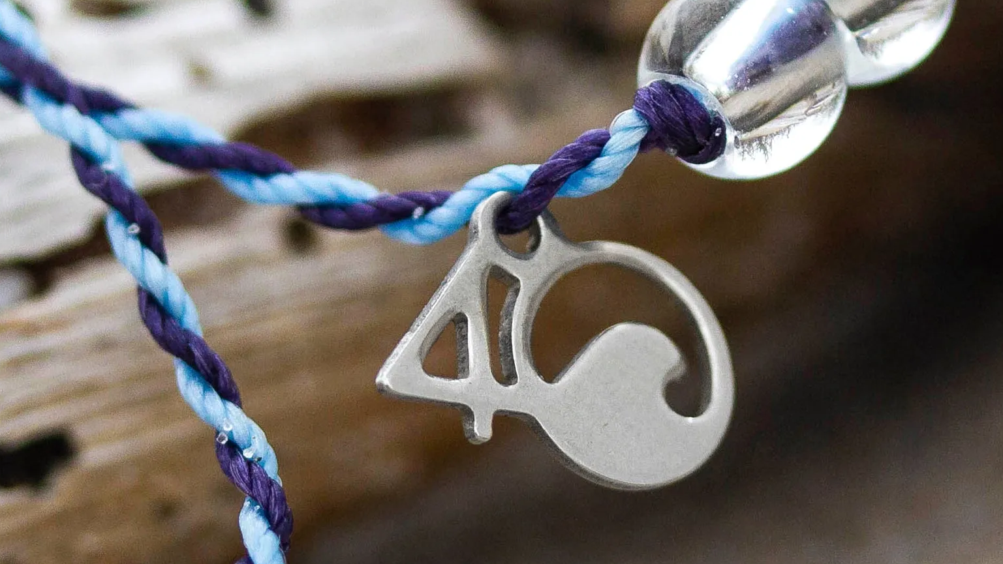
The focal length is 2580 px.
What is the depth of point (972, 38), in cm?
14.0
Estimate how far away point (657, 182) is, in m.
0.132
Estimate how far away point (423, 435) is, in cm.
13.2
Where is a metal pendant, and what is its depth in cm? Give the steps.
Pixel: (594, 384)
Edge pixels: (432, 300), (724, 426)
Apparent size = √((724 - 432)² + (426 - 300)²) = 318 px
Actual size ≈ 1.3 cm
Depth = focal length × actual size / apparent size = 2580 × 1.3 / 318 = 10.5 cm
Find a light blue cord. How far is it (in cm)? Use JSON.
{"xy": [216, 411], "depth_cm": 10.4}
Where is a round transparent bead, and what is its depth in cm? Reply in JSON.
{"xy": [754, 64], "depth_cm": 10.5}
